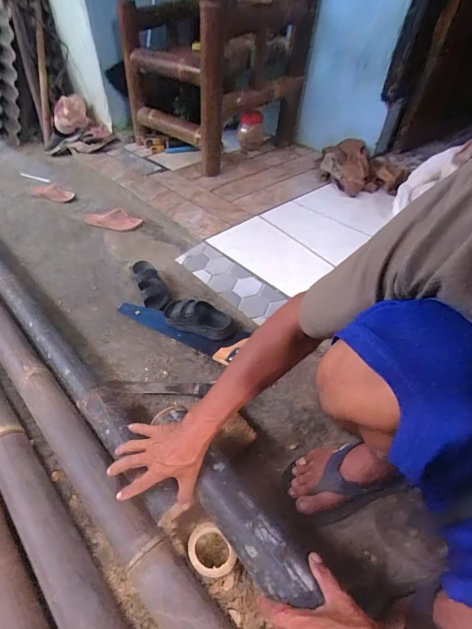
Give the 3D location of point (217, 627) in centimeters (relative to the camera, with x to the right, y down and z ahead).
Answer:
(-2.3, 42.6, 34.8)

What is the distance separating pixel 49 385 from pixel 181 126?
1.309 metres

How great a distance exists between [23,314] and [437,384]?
2.847 feet

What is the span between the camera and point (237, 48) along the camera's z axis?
146.4cm

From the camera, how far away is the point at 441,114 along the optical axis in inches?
60.91

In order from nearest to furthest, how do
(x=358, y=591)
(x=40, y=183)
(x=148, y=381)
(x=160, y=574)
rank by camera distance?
(x=160, y=574) < (x=358, y=591) < (x=148, y=381) < (x=40, y=183)

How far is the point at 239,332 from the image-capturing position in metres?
0.802

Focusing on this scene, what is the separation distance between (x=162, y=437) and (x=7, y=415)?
1.250ft

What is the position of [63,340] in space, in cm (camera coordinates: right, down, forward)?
(-43.5, 7.2, 71.4)

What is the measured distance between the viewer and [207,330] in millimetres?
790

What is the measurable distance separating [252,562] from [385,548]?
26.2 cm

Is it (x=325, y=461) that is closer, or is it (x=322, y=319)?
(x=322, y=319)

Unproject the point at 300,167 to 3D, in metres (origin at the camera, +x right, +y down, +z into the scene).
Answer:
(0.239, -0.576, 1.484)

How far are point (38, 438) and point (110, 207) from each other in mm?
1013

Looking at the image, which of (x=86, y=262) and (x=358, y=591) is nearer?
(x=358, y=591)

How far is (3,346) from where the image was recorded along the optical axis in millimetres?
650

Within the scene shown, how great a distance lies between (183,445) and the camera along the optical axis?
431 mm

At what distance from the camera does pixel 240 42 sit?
1.452m

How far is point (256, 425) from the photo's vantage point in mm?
653

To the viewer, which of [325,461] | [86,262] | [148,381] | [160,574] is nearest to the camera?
[160,574]

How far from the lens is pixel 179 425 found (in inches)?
17.76

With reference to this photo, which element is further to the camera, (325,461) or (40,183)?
(40,183)

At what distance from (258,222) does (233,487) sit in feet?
2.985
